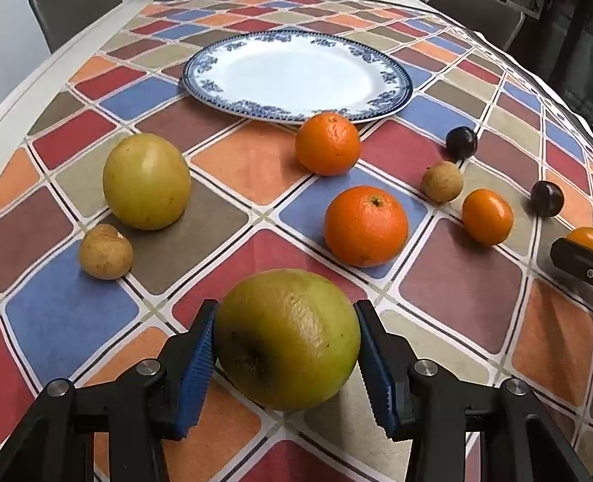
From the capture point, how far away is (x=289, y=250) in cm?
16.1

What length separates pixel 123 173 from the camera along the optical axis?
0.433 ft

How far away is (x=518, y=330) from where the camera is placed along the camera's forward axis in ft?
0.46

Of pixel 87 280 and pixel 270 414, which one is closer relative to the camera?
pixel 270 414

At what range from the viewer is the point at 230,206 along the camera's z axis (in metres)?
0.18

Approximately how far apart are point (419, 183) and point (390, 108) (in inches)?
2.92

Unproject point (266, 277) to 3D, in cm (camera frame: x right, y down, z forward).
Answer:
(-0.9, 1.1, 9.6)

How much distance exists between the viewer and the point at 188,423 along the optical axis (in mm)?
66

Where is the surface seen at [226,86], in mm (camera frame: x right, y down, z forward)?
(-59, -131, 246)

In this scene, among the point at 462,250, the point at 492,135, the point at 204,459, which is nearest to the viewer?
the point at 204,459

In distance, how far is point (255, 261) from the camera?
156mm

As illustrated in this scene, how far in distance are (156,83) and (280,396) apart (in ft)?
0.97

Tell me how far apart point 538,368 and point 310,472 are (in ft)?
0.42

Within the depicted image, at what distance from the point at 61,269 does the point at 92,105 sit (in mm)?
187

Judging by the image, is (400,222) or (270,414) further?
(400,222)

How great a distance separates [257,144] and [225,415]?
6.55 inches

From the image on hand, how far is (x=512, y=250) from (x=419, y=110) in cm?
15.5

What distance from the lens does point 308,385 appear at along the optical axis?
8.6cm

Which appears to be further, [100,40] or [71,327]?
[100,40]

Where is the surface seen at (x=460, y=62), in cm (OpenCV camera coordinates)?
(24.6, -25.9, 37.6)

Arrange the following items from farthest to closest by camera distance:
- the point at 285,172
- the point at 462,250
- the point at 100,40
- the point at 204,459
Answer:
the point at 100,40, the point at 285,172, the point at 462,250, the point at 204,459

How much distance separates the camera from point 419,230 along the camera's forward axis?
6.91 inches

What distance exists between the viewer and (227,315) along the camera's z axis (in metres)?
0.09
